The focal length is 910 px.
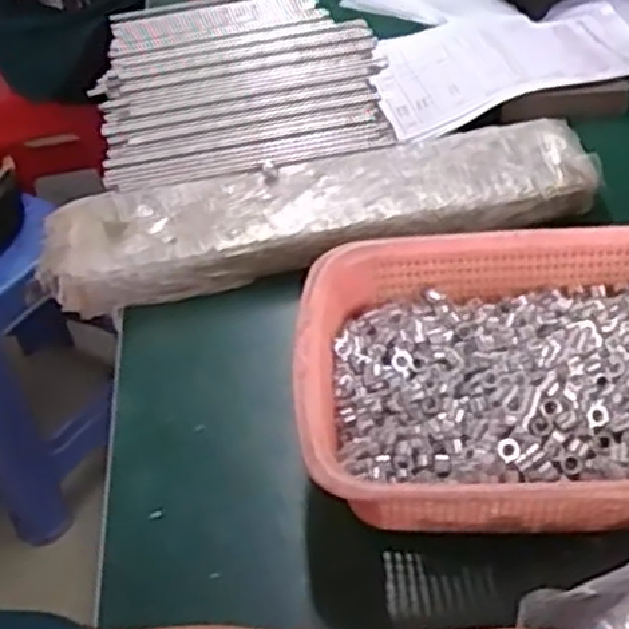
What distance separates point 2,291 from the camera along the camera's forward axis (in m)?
1.192

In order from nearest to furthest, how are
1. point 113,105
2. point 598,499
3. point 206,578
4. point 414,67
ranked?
point 598,499, point 206,578, point 113,105, point 414,67

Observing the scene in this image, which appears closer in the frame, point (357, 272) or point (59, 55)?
point (357, 272)

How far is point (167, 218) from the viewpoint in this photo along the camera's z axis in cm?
72.5

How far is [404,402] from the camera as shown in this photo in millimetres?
574

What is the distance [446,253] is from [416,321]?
5.4 centimetres

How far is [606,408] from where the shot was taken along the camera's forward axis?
54.4cm

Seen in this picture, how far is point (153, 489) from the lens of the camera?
593mm

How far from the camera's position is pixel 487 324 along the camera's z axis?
1.994 ft

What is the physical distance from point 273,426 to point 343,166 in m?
0.255

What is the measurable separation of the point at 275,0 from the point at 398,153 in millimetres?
390

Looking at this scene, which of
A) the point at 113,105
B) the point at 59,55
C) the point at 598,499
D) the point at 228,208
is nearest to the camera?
the point at 598,499

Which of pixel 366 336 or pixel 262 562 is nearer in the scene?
pixel 262 562

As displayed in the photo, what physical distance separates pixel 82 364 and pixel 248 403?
1.149m

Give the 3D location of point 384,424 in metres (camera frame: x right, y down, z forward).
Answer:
(0.044, 0.068, 0.568)

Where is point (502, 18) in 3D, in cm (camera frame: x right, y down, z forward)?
(20.8, -32.7, 99.1)

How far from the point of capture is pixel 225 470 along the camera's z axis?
1.946 ft

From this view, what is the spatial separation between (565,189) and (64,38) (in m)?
0.946

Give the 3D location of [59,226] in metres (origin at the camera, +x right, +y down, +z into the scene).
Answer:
(-0.205, -0.071, 0.729)

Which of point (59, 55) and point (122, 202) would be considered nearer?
point (122, 202)

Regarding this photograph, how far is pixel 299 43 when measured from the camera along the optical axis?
84.9 centimetres

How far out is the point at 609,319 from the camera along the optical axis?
23.28 inches

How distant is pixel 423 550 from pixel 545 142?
374mm
